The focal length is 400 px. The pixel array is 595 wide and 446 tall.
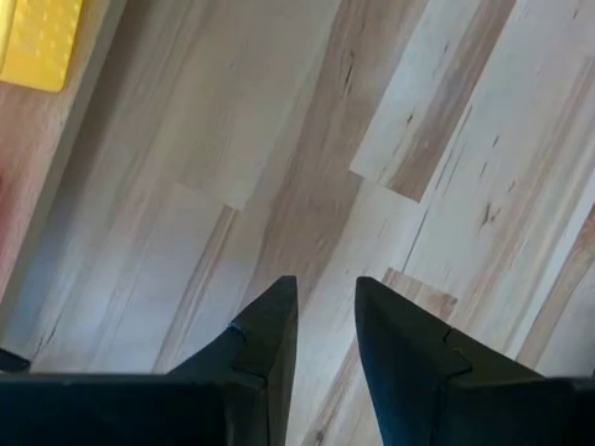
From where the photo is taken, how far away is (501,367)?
0.06m

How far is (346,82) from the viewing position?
22.9cm

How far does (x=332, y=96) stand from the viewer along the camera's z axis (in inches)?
9.05

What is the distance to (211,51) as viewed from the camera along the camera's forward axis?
23.2cm

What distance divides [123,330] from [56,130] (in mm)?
120

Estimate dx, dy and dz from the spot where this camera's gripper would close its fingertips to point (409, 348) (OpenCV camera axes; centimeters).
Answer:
(0.9, 0.1, -4.1)

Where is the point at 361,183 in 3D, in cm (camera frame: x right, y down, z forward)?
(3.7, -2.2, 23.1)

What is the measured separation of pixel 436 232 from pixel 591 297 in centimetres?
9.7

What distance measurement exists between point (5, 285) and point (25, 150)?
0.221 ft

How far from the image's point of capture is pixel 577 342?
229 mm

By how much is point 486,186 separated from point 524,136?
1.38 inches

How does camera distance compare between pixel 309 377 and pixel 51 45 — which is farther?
pixel 309 377

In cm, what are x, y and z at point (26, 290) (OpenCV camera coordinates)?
(-16.5, 4.1, 24.2)

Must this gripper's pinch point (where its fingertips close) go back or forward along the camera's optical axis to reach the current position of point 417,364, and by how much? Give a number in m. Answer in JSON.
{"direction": "back", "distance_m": 0.044}

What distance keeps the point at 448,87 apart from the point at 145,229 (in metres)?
0.19

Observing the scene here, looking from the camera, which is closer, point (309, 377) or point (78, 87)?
point (78, 87)

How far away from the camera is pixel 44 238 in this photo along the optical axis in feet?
0.79

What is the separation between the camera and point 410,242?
0.23 m

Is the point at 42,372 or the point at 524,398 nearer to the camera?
the point at 524,398

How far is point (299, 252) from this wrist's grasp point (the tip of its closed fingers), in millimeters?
125

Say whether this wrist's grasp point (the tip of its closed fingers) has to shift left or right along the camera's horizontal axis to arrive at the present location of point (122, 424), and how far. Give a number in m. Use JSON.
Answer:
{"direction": "left", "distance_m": 0.025}

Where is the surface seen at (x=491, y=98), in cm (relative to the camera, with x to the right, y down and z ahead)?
(10.9, -7.0, 22.6)

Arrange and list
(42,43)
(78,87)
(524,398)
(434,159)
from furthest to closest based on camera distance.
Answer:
(434,159)
(78,87)
(42,43)
(524,398)

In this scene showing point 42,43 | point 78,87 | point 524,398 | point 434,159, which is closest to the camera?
point 524,398

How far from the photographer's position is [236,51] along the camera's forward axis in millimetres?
231

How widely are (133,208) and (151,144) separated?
0.04 meters

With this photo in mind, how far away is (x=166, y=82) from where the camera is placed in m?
0.23
